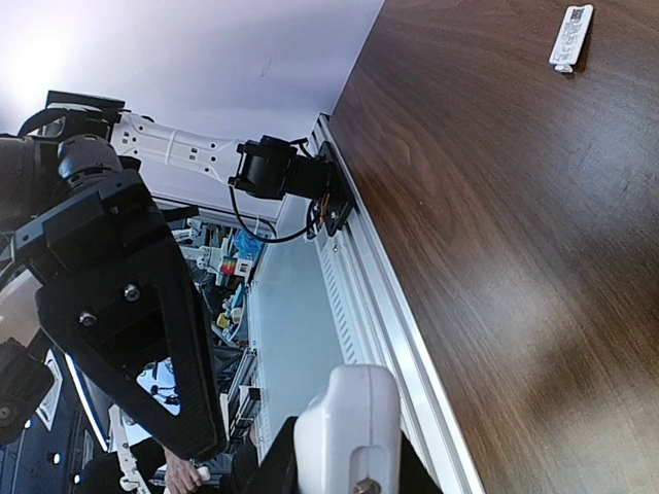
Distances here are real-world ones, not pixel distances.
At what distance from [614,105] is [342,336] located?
1.199 ft

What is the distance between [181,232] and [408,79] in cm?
115.7

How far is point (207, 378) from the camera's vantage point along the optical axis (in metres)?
0.11

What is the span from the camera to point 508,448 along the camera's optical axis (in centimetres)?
18.0

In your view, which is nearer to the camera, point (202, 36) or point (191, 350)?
point (191, 350)

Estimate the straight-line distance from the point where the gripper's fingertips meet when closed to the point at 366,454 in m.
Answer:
0.04

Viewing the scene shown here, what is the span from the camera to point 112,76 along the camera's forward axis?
0.53 m

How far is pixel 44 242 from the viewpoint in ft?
0.33

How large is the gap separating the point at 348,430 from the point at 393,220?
0.32 meters

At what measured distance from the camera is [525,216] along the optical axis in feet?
0.69

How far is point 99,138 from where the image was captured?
0.627 ft

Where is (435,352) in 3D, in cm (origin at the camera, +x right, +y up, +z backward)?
(8.2, -8.8, -27.0)

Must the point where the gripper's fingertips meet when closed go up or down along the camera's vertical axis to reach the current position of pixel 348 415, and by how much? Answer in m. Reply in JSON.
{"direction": "up", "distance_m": 0.025}

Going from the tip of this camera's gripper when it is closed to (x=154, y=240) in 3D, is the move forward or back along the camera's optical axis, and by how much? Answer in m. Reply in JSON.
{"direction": "forward", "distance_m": 0.031}

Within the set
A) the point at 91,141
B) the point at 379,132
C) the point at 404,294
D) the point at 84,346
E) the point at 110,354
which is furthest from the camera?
the point at 379,132

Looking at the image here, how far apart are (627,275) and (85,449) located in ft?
18.27

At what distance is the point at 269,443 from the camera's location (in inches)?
23.33

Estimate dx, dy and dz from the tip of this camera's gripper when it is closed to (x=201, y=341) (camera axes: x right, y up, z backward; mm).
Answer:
(-50, 20, -24)

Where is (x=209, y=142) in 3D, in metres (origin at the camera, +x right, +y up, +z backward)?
(-0.170, 0.139, -0.441)

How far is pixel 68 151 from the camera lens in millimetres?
164

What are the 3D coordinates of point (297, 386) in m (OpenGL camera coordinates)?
(-0.059, -0.223, -0.520)

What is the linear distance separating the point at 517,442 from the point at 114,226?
0.25 metres

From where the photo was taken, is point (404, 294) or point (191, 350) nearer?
point (191, 350)

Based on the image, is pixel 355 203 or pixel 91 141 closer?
pixel 91 141

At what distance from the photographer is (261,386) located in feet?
2.35

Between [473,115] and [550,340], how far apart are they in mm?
196

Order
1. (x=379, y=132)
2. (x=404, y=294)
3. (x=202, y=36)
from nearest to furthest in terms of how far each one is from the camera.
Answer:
(x=404, y=294) → (x=379, y=132) → (x=202, y=36)
